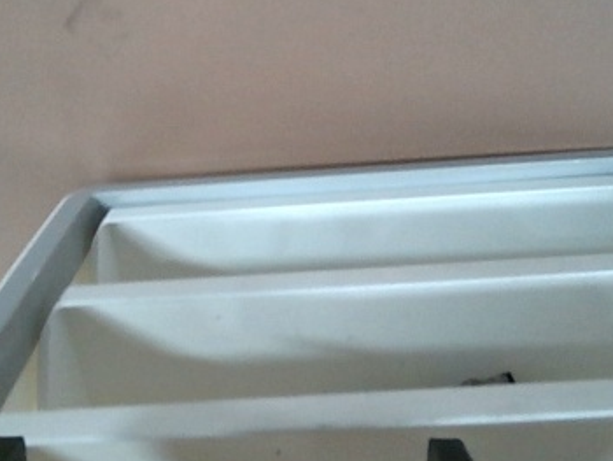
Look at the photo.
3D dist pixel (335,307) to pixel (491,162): 11.0 centimeters
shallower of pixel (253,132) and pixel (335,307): Pixel (335,307)
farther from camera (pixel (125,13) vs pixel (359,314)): Pixel (125,13)
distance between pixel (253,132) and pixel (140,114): 5.0 centimeters
